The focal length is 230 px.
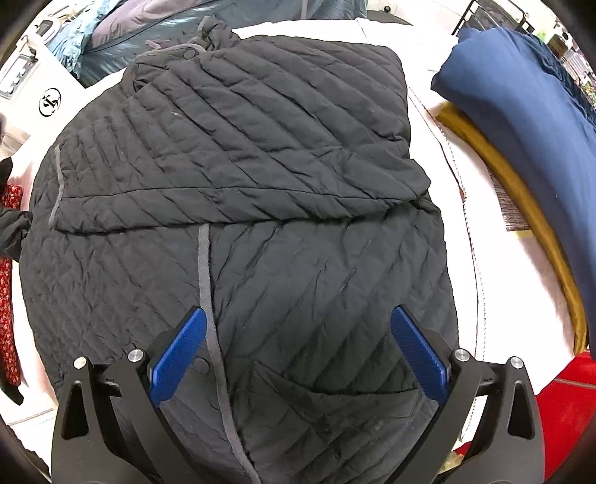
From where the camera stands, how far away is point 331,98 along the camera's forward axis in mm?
209

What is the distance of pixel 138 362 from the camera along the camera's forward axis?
0.201ft

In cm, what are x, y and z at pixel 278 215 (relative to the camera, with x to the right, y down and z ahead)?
(-1.8, -2.8, 21.9)

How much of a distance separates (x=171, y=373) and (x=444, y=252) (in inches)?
10.27

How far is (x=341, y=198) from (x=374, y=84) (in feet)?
0.491

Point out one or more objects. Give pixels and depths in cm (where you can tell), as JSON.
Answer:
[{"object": "black quilted jacket", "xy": [238, 231], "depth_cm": 22.1}, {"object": "grey zipper strip", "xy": [205, 268], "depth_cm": 20.8}, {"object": "navy garment", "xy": [528, 123]}]

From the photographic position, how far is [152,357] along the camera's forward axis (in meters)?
0.067

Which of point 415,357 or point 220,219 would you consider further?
point 220,219

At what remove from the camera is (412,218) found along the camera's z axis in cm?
22.3

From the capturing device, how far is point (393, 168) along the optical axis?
20.6 cm

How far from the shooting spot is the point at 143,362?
0.063 meters

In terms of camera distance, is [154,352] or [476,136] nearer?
[154,352]

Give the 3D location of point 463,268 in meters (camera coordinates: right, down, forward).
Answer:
(0.213, 0.030, 0.239)

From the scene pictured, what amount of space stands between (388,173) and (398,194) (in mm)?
23

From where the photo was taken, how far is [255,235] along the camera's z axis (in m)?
0.220

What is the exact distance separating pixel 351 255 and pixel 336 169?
8.3 cm

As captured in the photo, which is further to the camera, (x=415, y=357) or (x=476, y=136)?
(x=476, y=136)

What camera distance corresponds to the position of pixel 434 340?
7.8 centimetres
